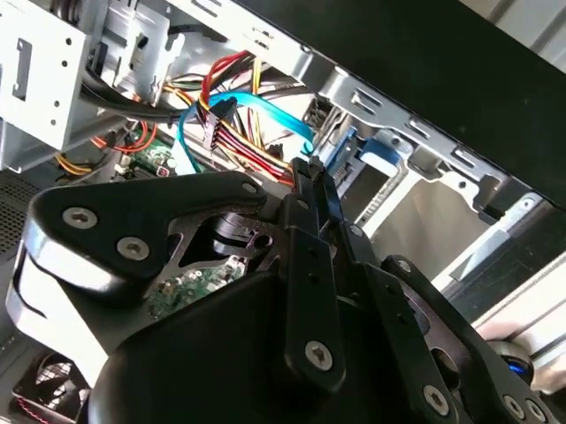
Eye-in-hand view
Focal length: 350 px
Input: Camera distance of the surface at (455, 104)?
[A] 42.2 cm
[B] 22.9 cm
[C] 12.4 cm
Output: [C] 12.4 cm
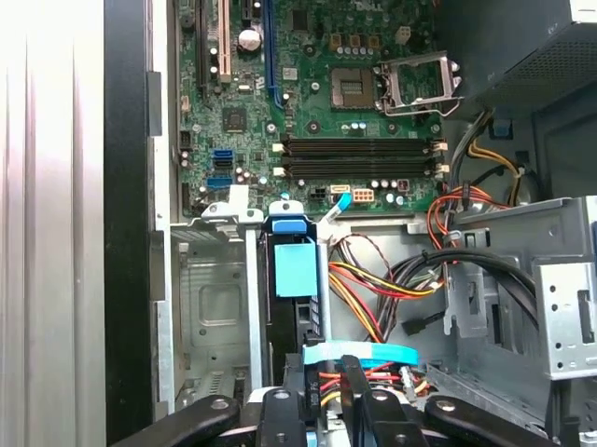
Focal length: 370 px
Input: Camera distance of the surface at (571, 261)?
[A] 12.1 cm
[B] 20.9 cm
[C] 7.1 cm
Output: [B] 20.9 cm
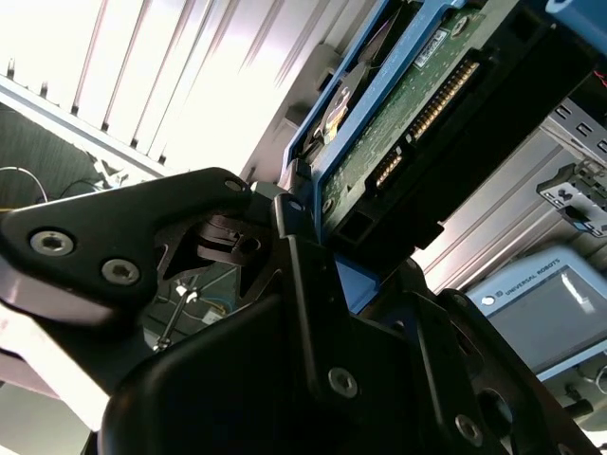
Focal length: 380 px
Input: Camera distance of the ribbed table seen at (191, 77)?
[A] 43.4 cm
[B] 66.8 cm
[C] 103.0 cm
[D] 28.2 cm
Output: [A] 43.4 cm
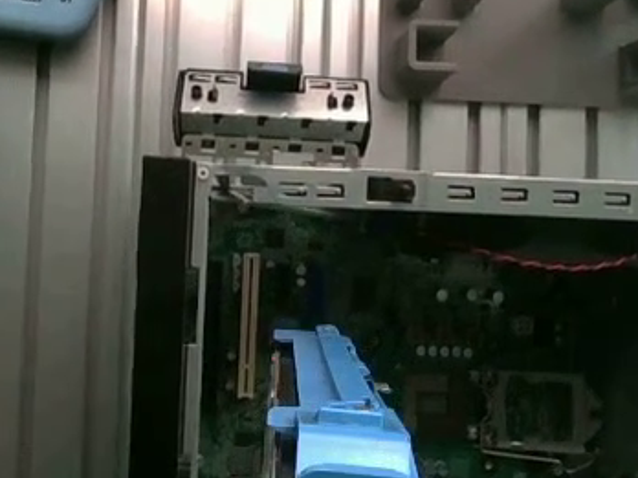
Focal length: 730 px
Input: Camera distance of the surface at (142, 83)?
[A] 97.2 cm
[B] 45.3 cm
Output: [B] 45.3 cm
